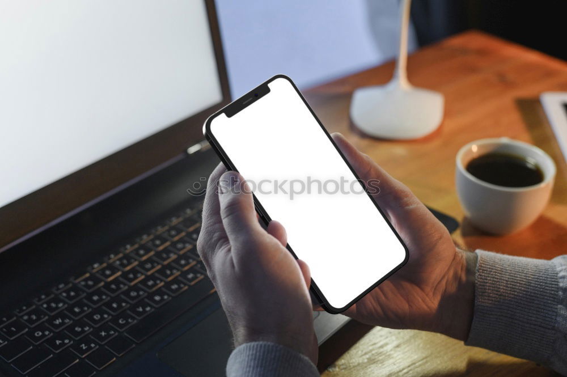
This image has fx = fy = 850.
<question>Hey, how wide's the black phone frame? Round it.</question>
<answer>7 cm</answer>
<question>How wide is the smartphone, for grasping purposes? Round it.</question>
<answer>7 cm</answer>
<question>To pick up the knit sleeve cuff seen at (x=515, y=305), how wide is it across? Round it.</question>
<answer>7 cm</answer>
